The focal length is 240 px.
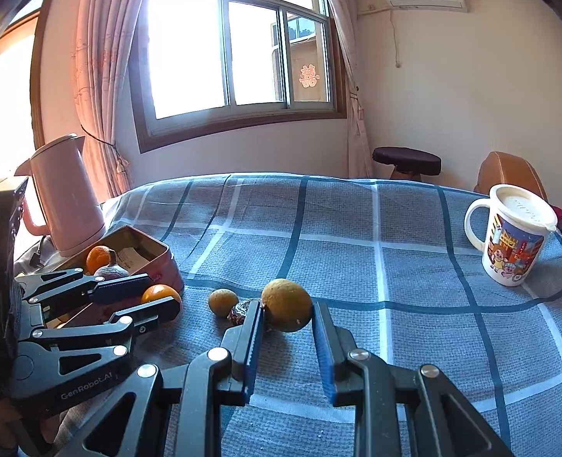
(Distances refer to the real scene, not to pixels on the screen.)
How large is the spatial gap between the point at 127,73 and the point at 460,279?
1.384 m

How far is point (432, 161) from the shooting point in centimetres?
151.1

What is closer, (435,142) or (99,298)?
(99,298)

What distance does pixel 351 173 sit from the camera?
229.7 cm

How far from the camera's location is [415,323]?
0.552ft

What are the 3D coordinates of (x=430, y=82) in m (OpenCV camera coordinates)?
(1.351, -1.381, 1.550)

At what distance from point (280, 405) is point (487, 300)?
22.9 centimetres

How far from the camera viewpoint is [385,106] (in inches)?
78.35

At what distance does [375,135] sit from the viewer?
7.197ft

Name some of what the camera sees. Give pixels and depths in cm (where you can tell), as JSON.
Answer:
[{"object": "pink kettle", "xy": [68, 196]}, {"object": "tin", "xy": [143, 251], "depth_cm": 30.8}, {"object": "stool", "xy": [406, 162], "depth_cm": 160.8}, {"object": "yellow-brown fruit", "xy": [288, 304], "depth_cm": 10.9}]

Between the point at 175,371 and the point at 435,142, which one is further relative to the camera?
the point at 435,142

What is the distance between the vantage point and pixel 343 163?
225.7cm

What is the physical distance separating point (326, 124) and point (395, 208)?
1.876 metres

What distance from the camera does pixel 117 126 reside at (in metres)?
0.855

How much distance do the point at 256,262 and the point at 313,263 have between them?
66mm

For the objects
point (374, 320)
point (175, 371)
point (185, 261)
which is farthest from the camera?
point (185, 261)

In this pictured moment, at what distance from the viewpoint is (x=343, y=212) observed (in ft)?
1.023

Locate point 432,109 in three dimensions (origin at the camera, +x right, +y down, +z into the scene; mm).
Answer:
(1381, -1133, 1670)
